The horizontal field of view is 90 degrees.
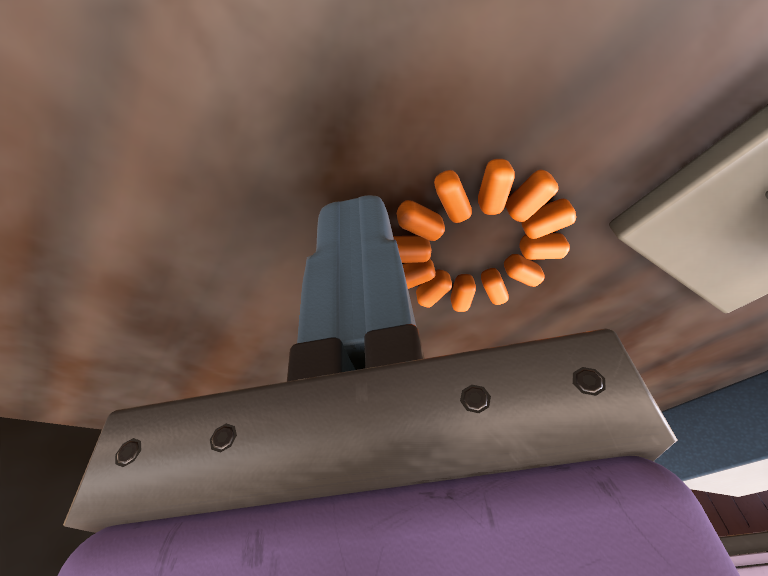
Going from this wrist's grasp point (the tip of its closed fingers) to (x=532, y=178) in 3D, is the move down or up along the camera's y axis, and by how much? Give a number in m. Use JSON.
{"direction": "up", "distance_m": 0.021}

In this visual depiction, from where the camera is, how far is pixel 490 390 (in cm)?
6.2

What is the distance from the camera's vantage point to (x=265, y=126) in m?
0.111

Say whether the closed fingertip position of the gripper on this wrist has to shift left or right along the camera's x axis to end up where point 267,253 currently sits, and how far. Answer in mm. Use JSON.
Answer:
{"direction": "left", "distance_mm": 38}

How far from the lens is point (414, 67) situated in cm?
10.2

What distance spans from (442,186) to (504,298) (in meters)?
0.066

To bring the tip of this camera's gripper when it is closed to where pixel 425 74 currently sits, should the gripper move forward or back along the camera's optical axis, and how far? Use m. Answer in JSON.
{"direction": "back", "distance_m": 0.027}

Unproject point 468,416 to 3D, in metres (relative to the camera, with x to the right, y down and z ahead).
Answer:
(0.013, 0.020, 0.060)

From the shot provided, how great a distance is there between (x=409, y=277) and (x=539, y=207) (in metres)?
0.053

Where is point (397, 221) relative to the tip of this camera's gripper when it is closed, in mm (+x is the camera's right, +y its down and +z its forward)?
(12, -9, 11)

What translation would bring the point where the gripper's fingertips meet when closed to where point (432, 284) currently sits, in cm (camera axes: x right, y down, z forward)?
(2.7, 1.4, 2.8)

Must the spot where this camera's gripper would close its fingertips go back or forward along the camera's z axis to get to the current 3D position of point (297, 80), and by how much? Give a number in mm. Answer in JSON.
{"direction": "back", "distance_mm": 28}

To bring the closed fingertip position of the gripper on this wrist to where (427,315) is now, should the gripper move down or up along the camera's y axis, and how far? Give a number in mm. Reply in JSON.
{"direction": "down", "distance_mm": 29}

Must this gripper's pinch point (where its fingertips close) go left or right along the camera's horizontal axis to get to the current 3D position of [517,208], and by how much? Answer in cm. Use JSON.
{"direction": "right", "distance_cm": 5.2}

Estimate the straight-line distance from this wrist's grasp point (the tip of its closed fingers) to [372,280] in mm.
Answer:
42

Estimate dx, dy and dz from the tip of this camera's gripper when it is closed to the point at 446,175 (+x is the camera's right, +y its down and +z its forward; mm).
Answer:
(27, -21, -8)

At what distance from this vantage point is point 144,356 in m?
0.193

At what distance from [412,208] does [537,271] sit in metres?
0.063

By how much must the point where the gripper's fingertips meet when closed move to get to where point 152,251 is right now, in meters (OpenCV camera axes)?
(-0.079, 0.002, 0.012)

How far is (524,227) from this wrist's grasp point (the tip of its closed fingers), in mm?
59
